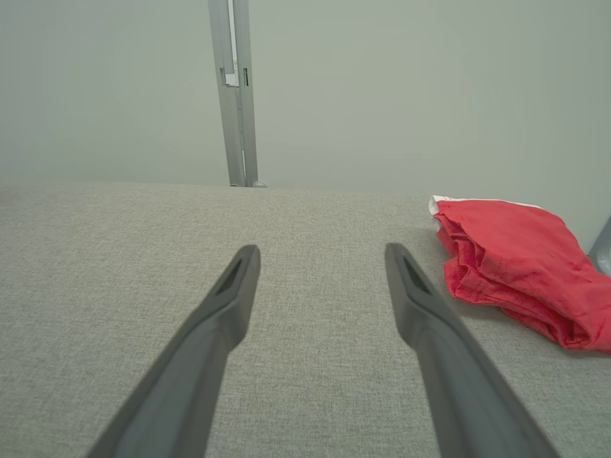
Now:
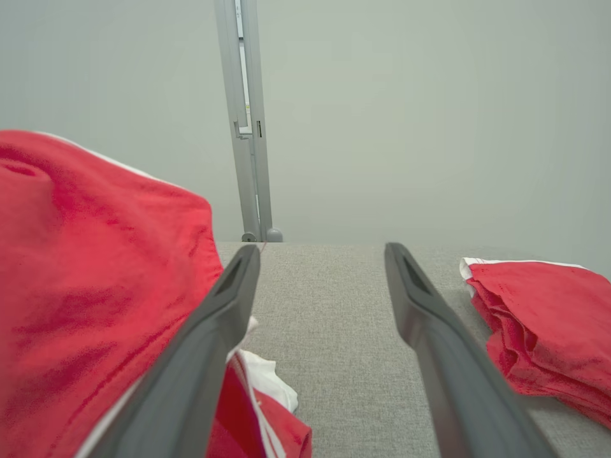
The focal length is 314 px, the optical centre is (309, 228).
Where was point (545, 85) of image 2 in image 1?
[531, 45]
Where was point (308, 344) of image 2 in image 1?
[285, 265]
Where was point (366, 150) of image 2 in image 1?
[353, 104]
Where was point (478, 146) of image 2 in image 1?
[461, 105]
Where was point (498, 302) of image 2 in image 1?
[458, 229]
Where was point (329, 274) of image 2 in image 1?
[309, 212]
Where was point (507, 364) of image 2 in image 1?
[459, 277]
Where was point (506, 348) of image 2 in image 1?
[459, 264]
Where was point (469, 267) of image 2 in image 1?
[437, 204]
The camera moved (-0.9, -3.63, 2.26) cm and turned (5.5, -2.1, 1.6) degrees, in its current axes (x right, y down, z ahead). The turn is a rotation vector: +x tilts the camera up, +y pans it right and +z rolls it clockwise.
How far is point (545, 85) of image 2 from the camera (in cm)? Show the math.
In image 1: (531, 45)
Lens distortion: too large to triangulate
Estimated depth: about 59.8 cm
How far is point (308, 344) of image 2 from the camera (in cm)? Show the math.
In image 1: (285, 265)
Lens distortion: small
Corrected for the turn = (285, 265) rotated by (-5.5, 2.1, -1.6) degrees = (298, 296)
Disparity in y = 296 - 344 = -48 px
Pixels from centre = 296 - 228 = 68 px
Depth = (focal length * move down - pixels from centre * move ahead) / disparity = (314 * (-3.63) - 68 * 2.26) / (-48) = (-1139.82 - 153.68) / (-48) = -1293.5 / (-48) = 26.9 cm
